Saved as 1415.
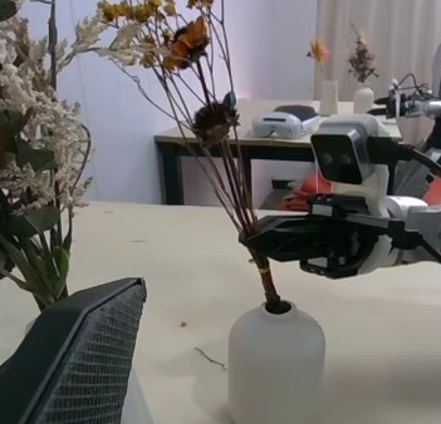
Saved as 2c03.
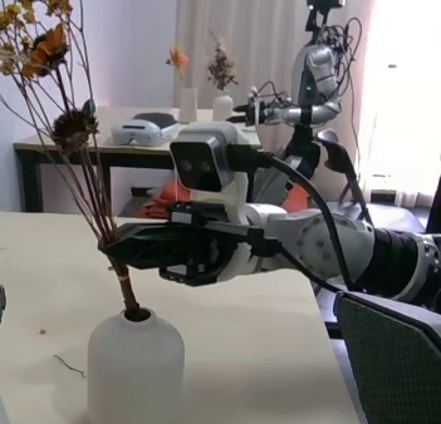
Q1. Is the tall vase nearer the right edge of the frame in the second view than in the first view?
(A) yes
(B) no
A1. B

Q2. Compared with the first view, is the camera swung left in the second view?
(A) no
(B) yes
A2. A

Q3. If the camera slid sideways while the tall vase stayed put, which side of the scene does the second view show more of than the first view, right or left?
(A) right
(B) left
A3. A

